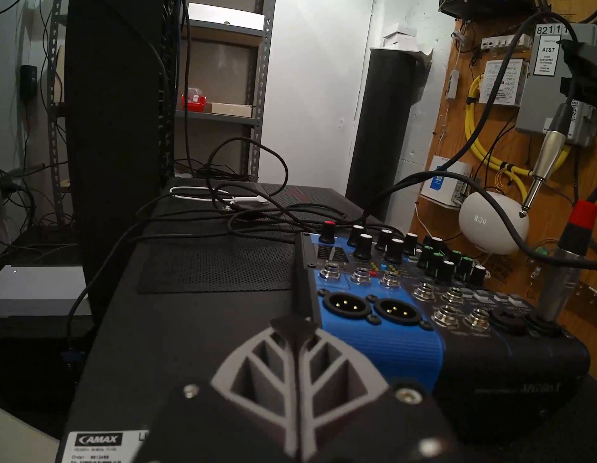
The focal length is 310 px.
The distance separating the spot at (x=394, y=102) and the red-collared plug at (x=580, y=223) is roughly 1.719m.
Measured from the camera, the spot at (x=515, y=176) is 1.069m away.
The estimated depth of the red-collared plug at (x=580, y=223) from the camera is 0.119m.
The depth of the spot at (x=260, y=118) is 1.447m.
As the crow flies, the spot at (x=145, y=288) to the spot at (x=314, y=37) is 1.822m.
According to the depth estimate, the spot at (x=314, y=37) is 1.638m from the camera.
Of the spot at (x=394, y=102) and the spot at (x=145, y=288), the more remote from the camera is the spot at (x=394, y=102).
